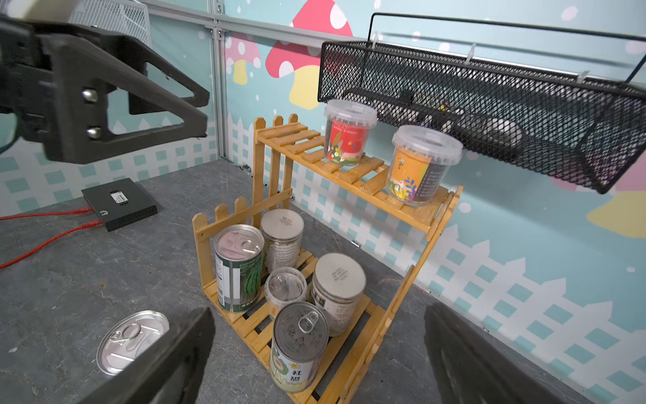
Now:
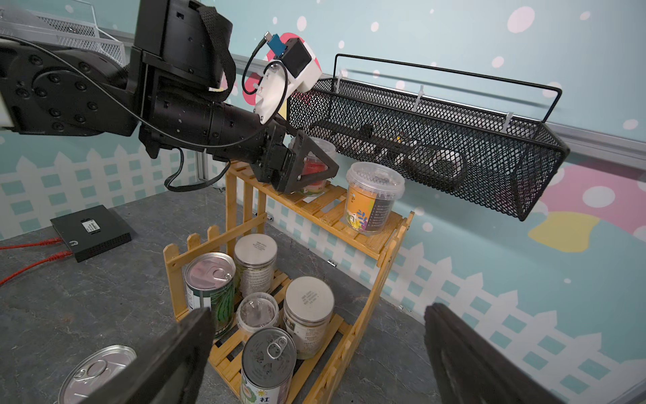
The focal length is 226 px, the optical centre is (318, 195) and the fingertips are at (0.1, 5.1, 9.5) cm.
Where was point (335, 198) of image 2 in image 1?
[371, 169]
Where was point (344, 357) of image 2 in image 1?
[382, 335]
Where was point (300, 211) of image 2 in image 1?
[336, 180]
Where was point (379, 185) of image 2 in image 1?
[434, 147]
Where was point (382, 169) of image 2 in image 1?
[432, 133]
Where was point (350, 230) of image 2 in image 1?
[395, 200]
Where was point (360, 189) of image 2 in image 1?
[412, 152]
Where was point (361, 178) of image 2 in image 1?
[413, 140]
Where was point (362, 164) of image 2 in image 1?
[410, 128]
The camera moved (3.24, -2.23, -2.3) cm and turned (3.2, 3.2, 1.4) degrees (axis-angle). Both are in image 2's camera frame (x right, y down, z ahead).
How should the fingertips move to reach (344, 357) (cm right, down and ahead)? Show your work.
In image 1: (382, 335)
Lens distortion: small
With the camera's turn undone = (382, 335) rotated by (-3.2, -3.2, -1.4) degrees = (374, 349)
Disparity in x = 374 - 344 = 30 px
Pixels from centre = 374 - 318 = 56 px
Depth = (focal length · move right - pixels from centre · move ahead) / disparity = (226 · 3.24 - 56 · (-2.3)) / 30 = (732.24 - (-128.8)) / 30 = 861.04 / 30 = 28.7 cm
Right of the camera ≈ 3.4 cm
Down from the camera ≈ 19.1 cm
From the fingertips = (right, down, depth) - fingertips = (3.4, 19.1, 28.7) - (0.1, 5.1, 9.5) = (3.3, 14.0, 19.2) cm
If I closed now, would that point be between the fingertips? no
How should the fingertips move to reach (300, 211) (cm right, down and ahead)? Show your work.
In image 1: (336, 180)
Lens distortion: small
With the camera's turn undone = (336, 180) rotated by (-3.2, -3.2, -1.4) degrees = (323, 192)
Disparity in x = 323 - 300 = 23 px
Pixels from centre = 323 - 318 = 5 px
Depth = (focal length · move right - pixels from centre · move ahead) / disparity = (226 · 3.24 - 5 · (-2.3)) / 23 = (732.24 - (-11.5)) / 23 = 743.74 / 23 = 32.3 cm
Right of the camera ≈ -2.6 cm
Down from the camera ≈ 2.1 cm
From the fingertips = (right, down, depth) - fingertips = (-2.6, 2.1, 32.3) - (0.1, 5.1, 9.5) = (-2.7, -3.0, 22.8) cm
If I closed now, would that point be between the fingertips? no
